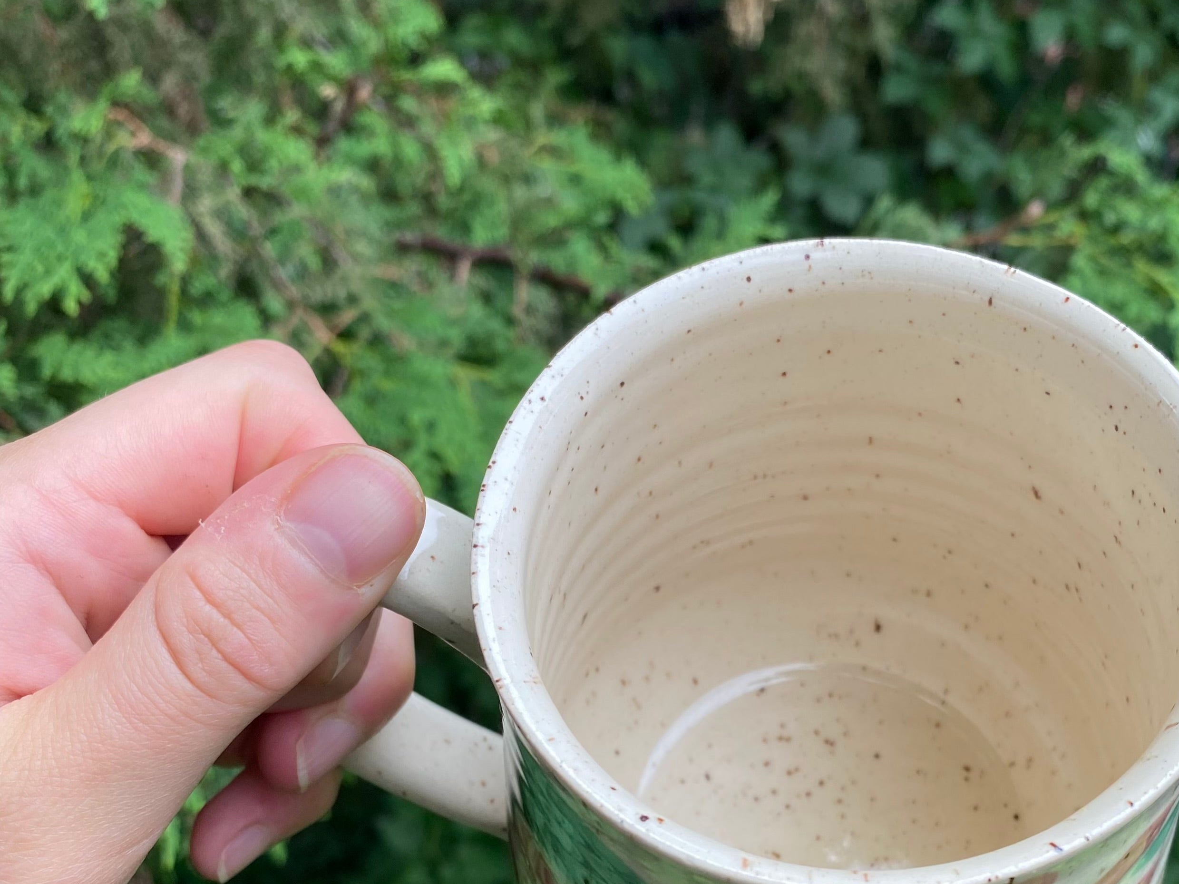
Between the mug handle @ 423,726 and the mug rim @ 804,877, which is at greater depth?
the mug handle
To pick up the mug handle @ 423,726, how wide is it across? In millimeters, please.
around 22 mm
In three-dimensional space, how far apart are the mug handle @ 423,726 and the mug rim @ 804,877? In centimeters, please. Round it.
around 8 cm
